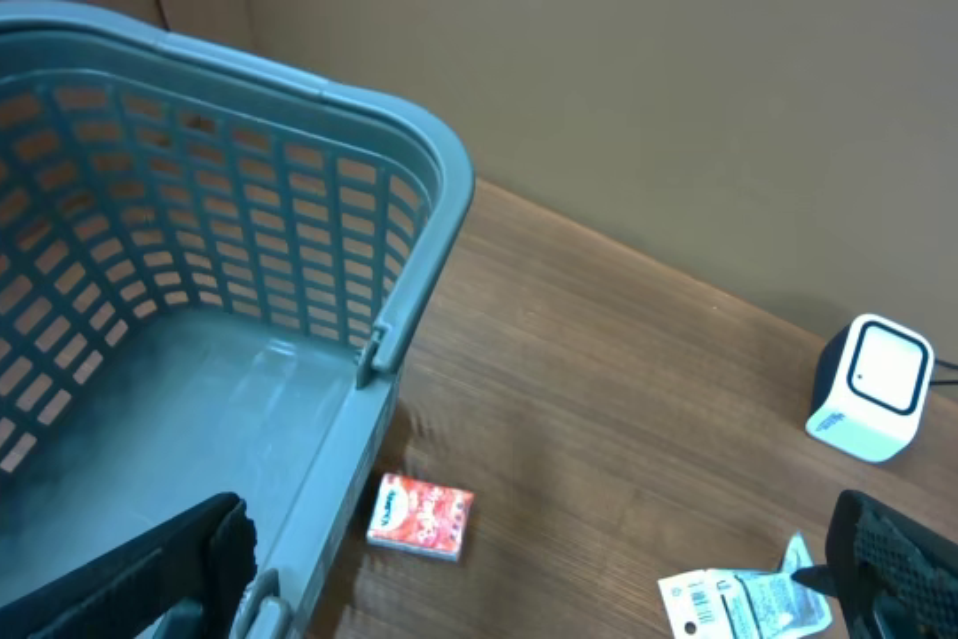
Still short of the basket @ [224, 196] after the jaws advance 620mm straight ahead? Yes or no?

No

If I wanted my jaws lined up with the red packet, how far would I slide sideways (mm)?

95mm to the left

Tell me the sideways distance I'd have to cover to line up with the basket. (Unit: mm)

219mm to the left

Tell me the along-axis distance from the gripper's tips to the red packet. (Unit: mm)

265mm

